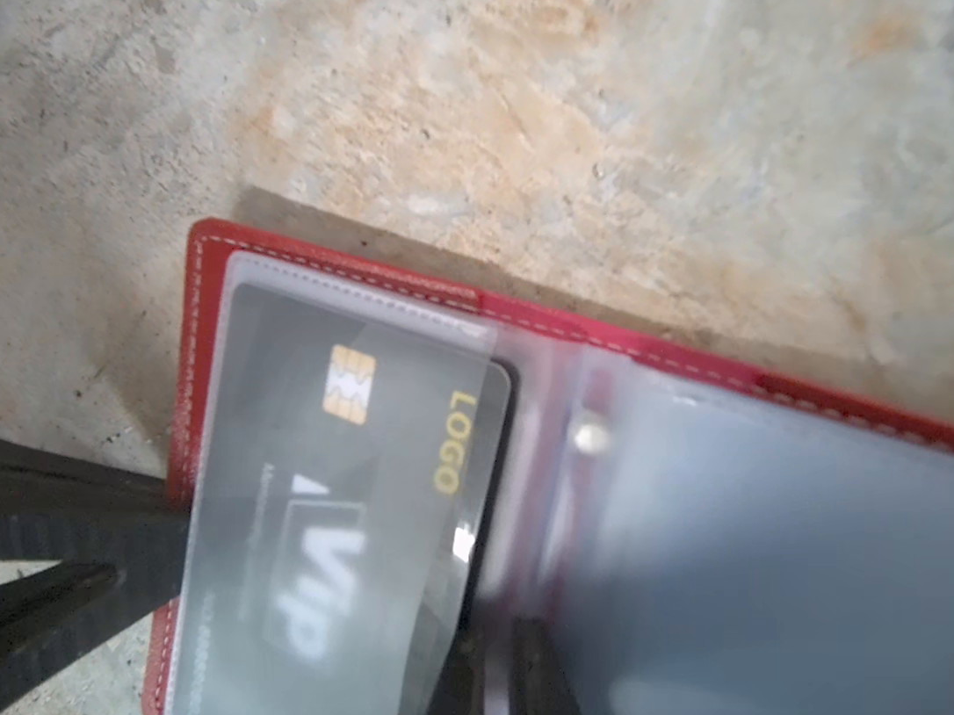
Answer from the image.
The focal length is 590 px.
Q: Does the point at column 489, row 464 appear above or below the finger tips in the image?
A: In the image, the point at column 489, row 464 is above the finger tips.
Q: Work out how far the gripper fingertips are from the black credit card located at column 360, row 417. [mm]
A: From the end effector fingertips to the black credit card located at column 360, row 417 it is 43 mm.
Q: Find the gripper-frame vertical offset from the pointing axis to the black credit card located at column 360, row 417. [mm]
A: The TCP, moving up or down in the gripper's own frame to center on the black credit card located at column 360, row 417, needs to go 25 mm up.
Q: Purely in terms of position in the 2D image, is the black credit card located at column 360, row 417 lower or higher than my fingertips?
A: In the 2D image, the black credit card located at column 360, row 417 appears higher than the fingertips.
